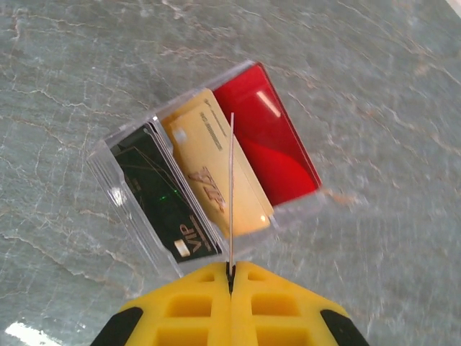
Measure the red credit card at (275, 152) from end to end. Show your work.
Actual size ≈ 8.3 cm
Endpoints: (236, 76), (298, 197)
Size in pixels = √((298 − 236)² + (197 − 76)²) = 136 px
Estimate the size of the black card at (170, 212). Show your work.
Actual size ≈ 8.8 cm
Endpoints: (126, 139), (197, 257)
Size in pixels = √((197 − 126)² + (257 − 139)²) = 138 px
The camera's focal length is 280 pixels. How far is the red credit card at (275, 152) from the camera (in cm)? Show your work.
Distance from the camera = focal length × actual size / size in pixels = 280 × 8.3 / 136 = 17.1 cm
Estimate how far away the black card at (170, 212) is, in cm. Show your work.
Distance from the camera = focal length × actual size / size in pixels = 280 × 8.8 / 138 = 17.9 cm
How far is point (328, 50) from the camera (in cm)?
25.9
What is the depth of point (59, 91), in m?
0.196
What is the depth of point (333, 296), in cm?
25.6
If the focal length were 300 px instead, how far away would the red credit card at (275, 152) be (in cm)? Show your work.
Distance from the camera = focal length × actual size / size in pixels = 300 × 8.3 / 136 = 18.3 cm
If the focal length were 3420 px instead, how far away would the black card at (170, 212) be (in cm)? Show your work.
Distance from the camera = focal length × actual size / size in pixels = 3420 × 8.8 / 138 = 218.1 cm
